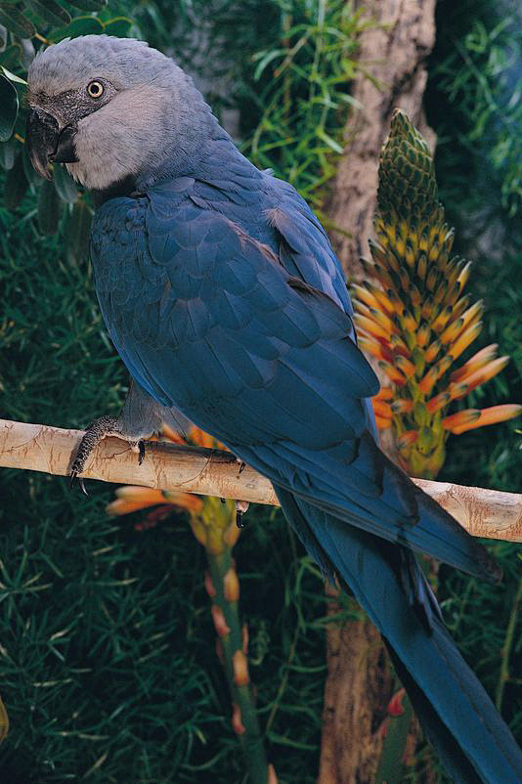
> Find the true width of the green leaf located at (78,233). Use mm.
Approx. 13 millimeters.
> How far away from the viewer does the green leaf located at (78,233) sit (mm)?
Approx. 602 millimeters.
